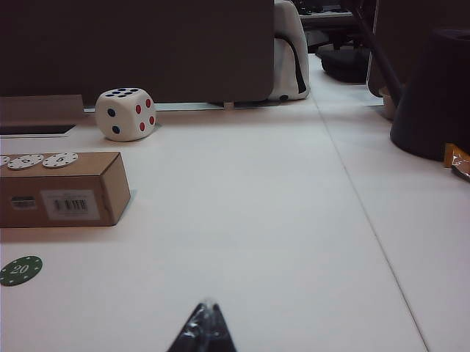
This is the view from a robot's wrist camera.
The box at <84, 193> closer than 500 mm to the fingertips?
yes
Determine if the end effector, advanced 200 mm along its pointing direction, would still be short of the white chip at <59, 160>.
yes
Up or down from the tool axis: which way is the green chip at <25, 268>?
down
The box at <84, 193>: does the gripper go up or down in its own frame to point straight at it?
down
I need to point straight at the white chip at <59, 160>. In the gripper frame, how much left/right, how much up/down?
206 mm to the left and 109 mm down
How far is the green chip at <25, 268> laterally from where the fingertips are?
208 mm to the left
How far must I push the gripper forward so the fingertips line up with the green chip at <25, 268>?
about 170 mm
